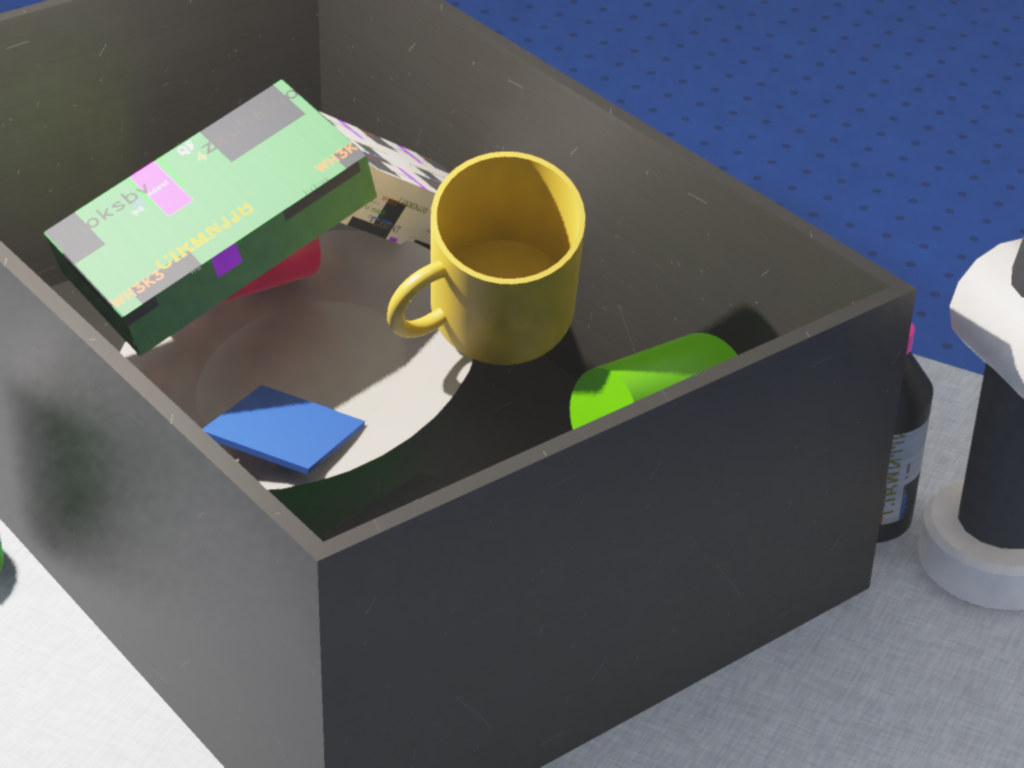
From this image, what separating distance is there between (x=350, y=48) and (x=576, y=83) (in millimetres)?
261

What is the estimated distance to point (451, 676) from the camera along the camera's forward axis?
3.686 feet

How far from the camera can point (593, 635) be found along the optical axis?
118.5cm

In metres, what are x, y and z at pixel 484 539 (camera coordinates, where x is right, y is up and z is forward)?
(-0.014, -0.077, 1.086)

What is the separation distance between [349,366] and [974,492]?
38.9cm

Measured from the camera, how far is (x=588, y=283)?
1462mm

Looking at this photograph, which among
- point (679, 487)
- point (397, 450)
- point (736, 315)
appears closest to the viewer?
point (679, 487)

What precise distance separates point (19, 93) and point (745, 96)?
179.9 cm

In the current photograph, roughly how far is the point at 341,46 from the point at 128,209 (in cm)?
37.7

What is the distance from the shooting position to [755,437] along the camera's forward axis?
1.191m

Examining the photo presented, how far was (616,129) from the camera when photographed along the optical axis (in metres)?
1.377

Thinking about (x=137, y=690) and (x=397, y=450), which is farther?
(x=397, y=450)

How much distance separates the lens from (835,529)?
4.228 feet

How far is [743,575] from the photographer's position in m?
1.250

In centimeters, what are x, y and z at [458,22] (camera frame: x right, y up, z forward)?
(-3.6, 24.5, 147.9)

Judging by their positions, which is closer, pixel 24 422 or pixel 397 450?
pixel 24 422

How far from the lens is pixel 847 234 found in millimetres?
2848

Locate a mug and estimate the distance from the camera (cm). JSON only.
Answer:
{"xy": [501, 240], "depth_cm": 134.2}
